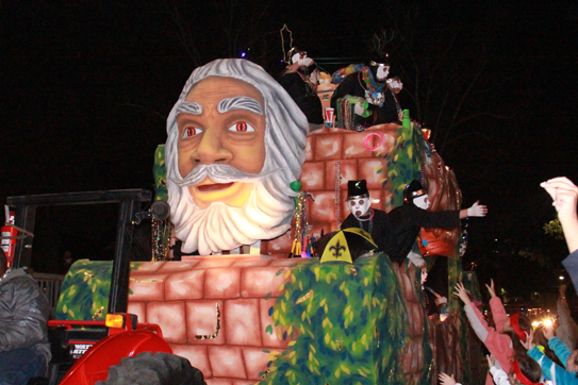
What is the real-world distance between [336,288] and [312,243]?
4.86ft

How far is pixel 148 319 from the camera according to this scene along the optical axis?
4.98m

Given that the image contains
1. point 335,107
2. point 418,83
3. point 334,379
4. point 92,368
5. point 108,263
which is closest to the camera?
point 92,368

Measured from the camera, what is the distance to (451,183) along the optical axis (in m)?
7.30

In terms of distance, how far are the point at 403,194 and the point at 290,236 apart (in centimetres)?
106

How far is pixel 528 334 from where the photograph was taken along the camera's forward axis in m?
4.94

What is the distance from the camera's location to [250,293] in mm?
4691

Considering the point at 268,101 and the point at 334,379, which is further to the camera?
the point at 268,101

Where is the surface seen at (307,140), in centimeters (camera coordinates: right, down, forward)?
(16, -46, 619)

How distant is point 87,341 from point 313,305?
4.84 ft

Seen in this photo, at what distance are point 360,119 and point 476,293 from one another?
298cm

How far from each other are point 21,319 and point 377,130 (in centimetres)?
348

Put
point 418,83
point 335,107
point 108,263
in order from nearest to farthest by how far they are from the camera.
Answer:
point 108,263, point 335,107, point 418,83

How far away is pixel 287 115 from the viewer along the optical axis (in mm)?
6007

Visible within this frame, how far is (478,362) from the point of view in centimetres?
778

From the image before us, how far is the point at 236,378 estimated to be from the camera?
15.6 ft

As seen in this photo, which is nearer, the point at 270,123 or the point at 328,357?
the point at 328,357

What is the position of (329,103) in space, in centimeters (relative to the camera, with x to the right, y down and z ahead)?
(40, -89, 699)

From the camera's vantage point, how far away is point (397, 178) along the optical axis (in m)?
5.81

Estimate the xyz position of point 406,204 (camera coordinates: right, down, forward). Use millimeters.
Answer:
(963, 106, 5737)

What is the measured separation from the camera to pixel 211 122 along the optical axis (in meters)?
5.75

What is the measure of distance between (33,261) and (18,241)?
1643cm

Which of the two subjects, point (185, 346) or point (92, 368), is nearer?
point (92, 368)
